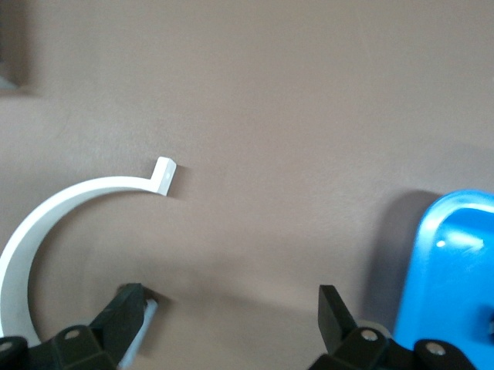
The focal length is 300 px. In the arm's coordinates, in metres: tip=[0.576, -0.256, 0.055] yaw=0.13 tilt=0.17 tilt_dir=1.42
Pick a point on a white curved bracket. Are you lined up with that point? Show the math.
White curved bracket: at (21, 248)
Spot straight below the gripper: (232, 276)
Error right in the picture ≈ -0.143 m
Error up in the picture ≈ 0.027 m
Picture right, in the arm's axes = (cos(yaw), sin(yaw)) = (cos(0.13), sin(0.13)) = (0.992, 0.130)
Picture up, in the arm's axes = (-sin(yaw), cos(yaw)) = (-0.130, 0.992)
Move = error right × picture right + error up × picture up = -0.143 × (0.992, 0.130) + 0.027 × (-0.130, 0.992) = (-0.145, 0.008) m
Goal = tip + move = (0.576, -0.256) + (-0.145, 0.008) = (0.431, -0.248) m
Length of the move = √((-0.145)² + 0.008²) = 0.145 m
Lined up (within 0.02 m)? 0.145 ≥ 0.02, so no
